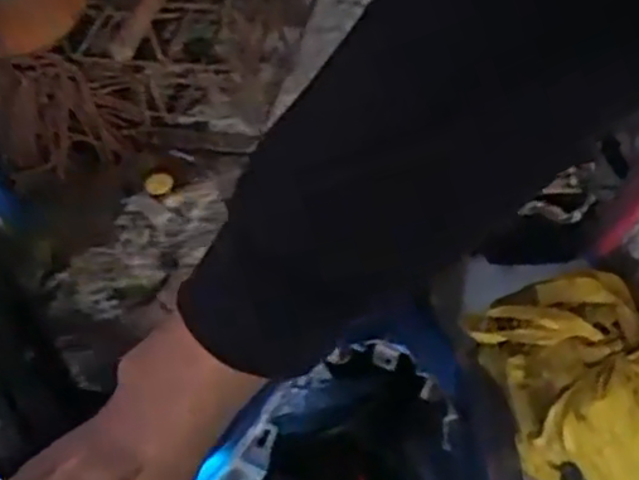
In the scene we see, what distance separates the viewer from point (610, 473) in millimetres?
695

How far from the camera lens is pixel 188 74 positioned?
1.152m

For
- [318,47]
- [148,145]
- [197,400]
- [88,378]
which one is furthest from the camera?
[318,47]

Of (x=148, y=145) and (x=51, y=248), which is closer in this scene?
(x=51, y=248)

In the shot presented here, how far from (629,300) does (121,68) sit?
75.0 centimetres

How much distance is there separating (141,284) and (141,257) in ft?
0.141

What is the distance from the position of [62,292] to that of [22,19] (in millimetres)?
344

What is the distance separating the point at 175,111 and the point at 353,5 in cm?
41.6

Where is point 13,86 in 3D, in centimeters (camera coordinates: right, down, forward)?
(-36.7, -18.5, 98.6)

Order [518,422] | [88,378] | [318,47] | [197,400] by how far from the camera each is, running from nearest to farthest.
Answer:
[197,400], [518,422], [88,378], [318,47]

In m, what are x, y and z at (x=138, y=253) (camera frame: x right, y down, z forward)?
(-0.235, 0.018, 1.046)

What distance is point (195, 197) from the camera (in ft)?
3.601

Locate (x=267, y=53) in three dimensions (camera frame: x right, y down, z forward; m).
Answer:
(-0.081, -0.295, 1.265)

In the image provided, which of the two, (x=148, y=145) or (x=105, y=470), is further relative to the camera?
(x=148, y=145)

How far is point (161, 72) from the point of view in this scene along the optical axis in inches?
44.84

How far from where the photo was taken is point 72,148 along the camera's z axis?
1.060 m

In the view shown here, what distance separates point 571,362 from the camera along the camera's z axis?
0.740m

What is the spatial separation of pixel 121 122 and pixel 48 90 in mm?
137

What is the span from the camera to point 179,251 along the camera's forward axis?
3.388 ft

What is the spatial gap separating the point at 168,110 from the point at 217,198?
0.180 metres

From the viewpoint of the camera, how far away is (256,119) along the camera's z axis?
1178 mm

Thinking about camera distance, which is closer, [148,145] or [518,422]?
[518,422]

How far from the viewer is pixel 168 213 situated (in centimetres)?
108.8
